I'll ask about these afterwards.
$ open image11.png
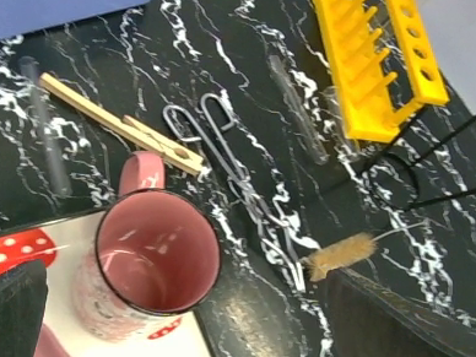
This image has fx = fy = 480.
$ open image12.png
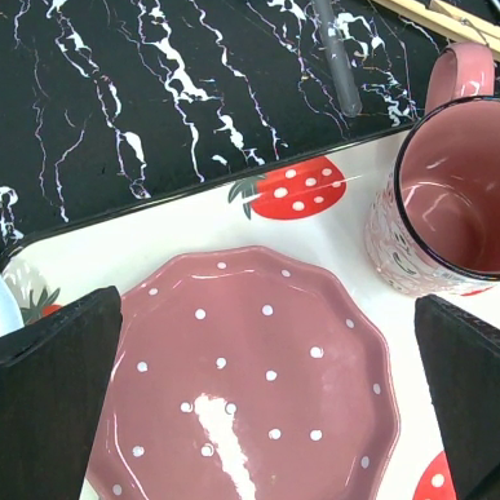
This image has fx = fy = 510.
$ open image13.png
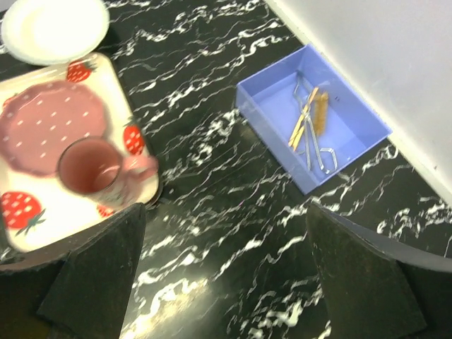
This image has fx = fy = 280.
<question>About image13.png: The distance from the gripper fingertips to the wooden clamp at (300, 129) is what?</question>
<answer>Approx. 42 cm</answer>
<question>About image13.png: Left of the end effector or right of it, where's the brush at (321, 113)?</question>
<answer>Right</answer>
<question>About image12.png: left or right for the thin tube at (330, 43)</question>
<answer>Right</answer>
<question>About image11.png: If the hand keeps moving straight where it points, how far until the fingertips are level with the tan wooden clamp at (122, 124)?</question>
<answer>Approx. 29 cm</answer>
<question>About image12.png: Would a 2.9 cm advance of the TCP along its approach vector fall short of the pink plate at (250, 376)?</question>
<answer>Yes</answer>
